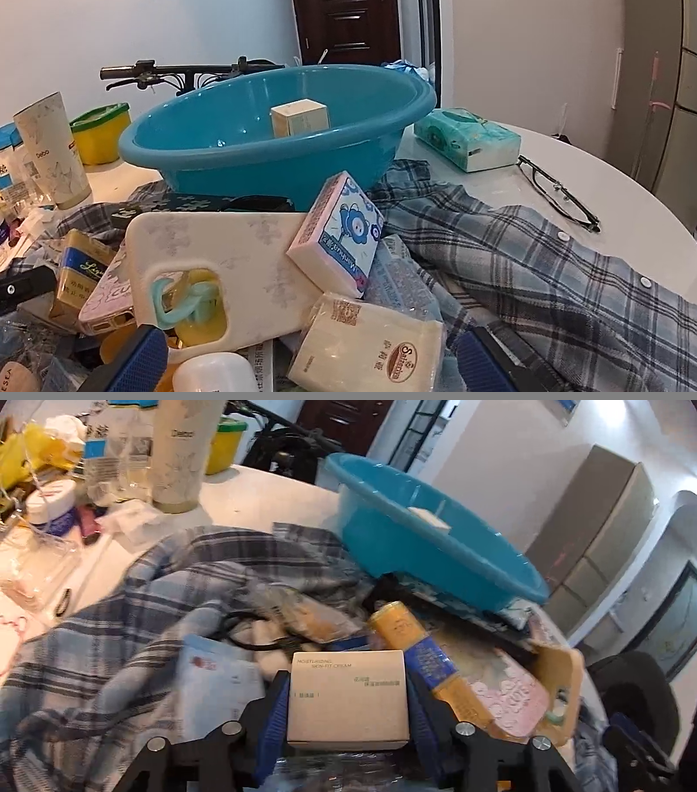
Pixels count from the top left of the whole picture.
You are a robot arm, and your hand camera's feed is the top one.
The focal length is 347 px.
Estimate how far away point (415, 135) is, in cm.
45.3
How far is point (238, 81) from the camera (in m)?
0.469
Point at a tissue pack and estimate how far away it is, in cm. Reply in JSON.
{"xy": [466, 137], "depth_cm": 34.6}
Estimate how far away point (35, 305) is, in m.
0.184
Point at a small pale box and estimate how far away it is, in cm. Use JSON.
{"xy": [300, 118], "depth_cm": 40.4}
